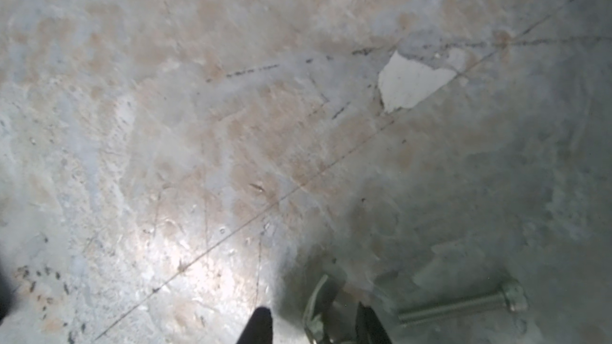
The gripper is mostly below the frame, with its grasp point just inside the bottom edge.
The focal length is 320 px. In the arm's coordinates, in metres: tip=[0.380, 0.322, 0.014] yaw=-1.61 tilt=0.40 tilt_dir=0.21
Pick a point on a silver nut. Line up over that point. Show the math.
Silver nut: at (328, 325)
Spot straight below the gripper: (307, 309)
Gap right in the image ≈ 0.007 m
Gap up in the image ≈ -0.005 m
Image right, in the arm's axes = (cos(yaw), sin(yaw)) = (cos(-1.61), sin(-1.61)) = (-0.039, -0.999)
Image up, in the arm's axes = (-sin(yaw), cos(yaw)) = (0.999, -0.039)
Move = gap right × image right + gap up × image up = 0.007 × (-0.039, -0.999) + (-0.005) × (0.999, -0.039) = (-0.005, -0.007) m
Goal = tip + move = (0.380, 0.322) + (-0.005, -0.007) = (0.375, 0.315) m
Distance to move = √((-0.005)² + (-0.007)²) = 0.009 m
Lined up before the move (within 0.02 m)? 0.009 < 0.02, so yes
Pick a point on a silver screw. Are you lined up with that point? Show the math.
Silver screw: at (463, 305)
Spot straight below the gripper: (307, 309)
Gap right in the image ≈ 0.049 m
Gap up in the image ≈ 0.004 m
Image right, in the arm's axes = (cos(yaw), sin(yaw)) = (cos(-1.61), sin(-1.61)) = (-0.039, -0.999)
Image up, in the arm's axes = (-sin(yaw), cos(yaw)) = (0.999, -0.039)
Move = gap right × image right + gap up × image up = 0.049 × (-0.039, -0.999) + 0.004 × (0.999, -0.039) = (0.002, -0.049) m
Goal = tip + move = (0.380, 0.322) + (0.002, -0.049) = (0.382, 0.273) m
Distance to move = √(0.002² + (-0.049)²) = 0.049 m
Lined up (within 0.02 m)? 0.049 ≥ 0.02, so no
